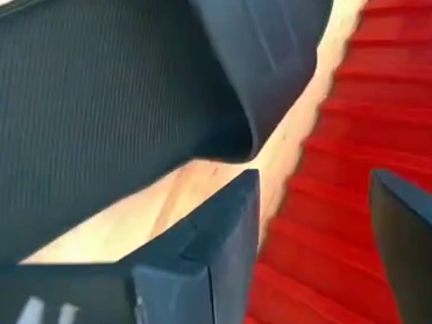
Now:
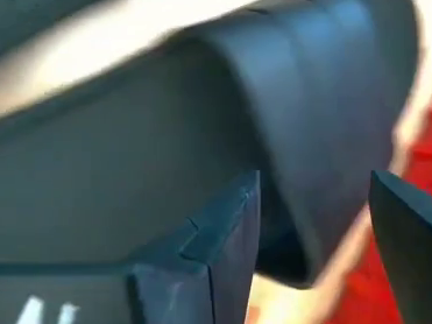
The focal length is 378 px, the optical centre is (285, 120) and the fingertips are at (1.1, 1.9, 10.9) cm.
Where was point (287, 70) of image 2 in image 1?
out of view
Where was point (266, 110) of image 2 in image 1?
[213, 16]
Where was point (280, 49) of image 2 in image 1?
out of view
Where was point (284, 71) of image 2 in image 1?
out of view
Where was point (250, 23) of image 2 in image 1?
out of view
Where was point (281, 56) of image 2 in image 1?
out of view
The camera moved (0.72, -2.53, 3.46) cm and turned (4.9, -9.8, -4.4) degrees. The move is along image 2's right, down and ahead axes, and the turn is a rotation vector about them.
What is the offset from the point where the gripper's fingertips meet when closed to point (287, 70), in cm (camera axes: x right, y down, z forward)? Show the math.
Match in image 1: out of view, so can't triangulate
Estimated depth: about 11.7 cm
Right of the camera = (x - centre x) * depth / focal length = (287 - 285) * 11.7 / 378 = 0.1 cm
Down from the camera = (y - centre y) * depth / focal length = (70 - 120) * 11.7 / 378 = -1.5 cm
Offset = (right, down, depth) - fingertips = (0.1, -1.5, 11.7) - (1.1, 1.9, 10.9) = (-1.0, -3.4, 0.8) cm
Between the fingers? no
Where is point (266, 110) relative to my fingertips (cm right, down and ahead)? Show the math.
Match in image 1: (213, 16)
Lens distortion: small
Corrected for the turn = (213, 16) rotated by (-4.9, 9.8, 4.4) degrees = (286, 49)
Shift in y = 49 - 110 = -61 px
Pixels from centre = 49 - 120 = -71 px
Depth = (focal length * move down - pixels from centre * move ahead) / shift = (378 * (-2.53) - (-71) * 3.46) / (-61) = (-956.34 - (-245.66)) / (-61) = -710.68 / (-61) = 11.7 cm
Right of the camera = (x - centre x) * depth / focal length = (266 - 285) * 11.7 / 378 = -0.6 cm
Down from the camera = (y - centre y) * depth / focal length = (110 - 120) * 11.7 / 378 = -0.3 cm
Offset = (right, down, depth) - fingertips = (-0.6, -0.3, 11.7) - (1.1, 1.9, 10.9) = (-1.7, -2.2, 0.8) cm
Between the fingers? maybe
